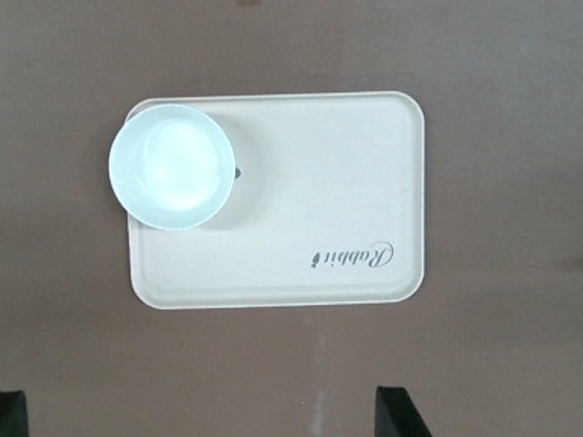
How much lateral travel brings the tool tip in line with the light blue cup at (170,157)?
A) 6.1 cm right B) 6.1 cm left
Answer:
B
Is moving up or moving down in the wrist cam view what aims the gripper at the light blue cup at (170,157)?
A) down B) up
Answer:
B
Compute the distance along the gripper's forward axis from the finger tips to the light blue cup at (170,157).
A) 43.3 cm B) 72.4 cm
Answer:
A
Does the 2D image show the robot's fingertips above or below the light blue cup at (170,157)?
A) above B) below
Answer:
B
